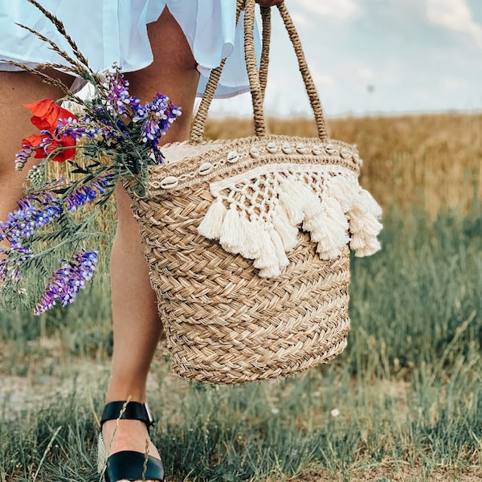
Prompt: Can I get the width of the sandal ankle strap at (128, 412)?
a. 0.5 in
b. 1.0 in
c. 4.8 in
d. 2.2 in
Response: b

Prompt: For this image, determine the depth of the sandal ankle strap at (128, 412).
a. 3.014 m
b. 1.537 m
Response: b

